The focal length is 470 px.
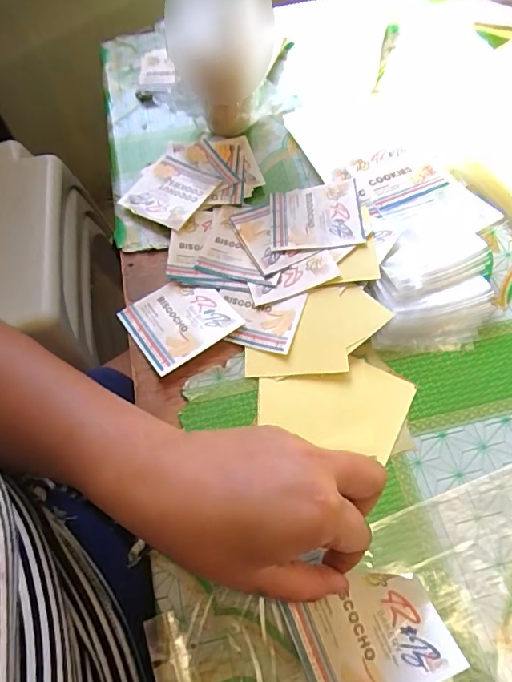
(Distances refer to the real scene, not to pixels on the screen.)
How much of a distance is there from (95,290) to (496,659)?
98.9cm

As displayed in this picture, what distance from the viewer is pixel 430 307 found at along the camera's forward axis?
13.80 inches

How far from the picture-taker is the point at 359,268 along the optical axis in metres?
0.363

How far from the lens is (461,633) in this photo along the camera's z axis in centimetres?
27.1

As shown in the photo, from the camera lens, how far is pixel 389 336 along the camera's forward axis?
0.344 meters

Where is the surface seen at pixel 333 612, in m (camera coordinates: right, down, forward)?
(0.042, 0.145, 0.269)

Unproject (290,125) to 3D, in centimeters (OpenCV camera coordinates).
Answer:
(3.6, -22.3, 46.9)

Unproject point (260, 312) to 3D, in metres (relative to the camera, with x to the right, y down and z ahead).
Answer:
(0.004, -0.022, 0.359)

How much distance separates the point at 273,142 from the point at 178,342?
235 mm

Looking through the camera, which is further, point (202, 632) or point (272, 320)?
point (272, 320)

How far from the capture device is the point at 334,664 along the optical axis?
259mm

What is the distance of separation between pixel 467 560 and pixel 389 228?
0.236 meters

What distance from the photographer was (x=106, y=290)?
107.1 centimetres

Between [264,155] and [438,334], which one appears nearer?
[438,334]

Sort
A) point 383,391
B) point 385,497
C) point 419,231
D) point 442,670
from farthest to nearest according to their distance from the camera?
point 419,231 > point 383,391 > point 385,497 > point 442,670

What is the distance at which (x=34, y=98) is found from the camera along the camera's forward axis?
1.037 metres

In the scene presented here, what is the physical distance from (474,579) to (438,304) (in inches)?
6.93

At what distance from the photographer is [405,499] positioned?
0.991ft

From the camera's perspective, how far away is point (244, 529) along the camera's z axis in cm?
21.4

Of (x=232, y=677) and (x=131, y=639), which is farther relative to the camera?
(x=131, y=639)

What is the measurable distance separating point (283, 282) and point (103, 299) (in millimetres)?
814

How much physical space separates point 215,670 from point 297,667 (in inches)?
1.72

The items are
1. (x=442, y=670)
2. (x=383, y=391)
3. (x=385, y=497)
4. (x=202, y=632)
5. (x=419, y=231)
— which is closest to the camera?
(x=442, y=670)
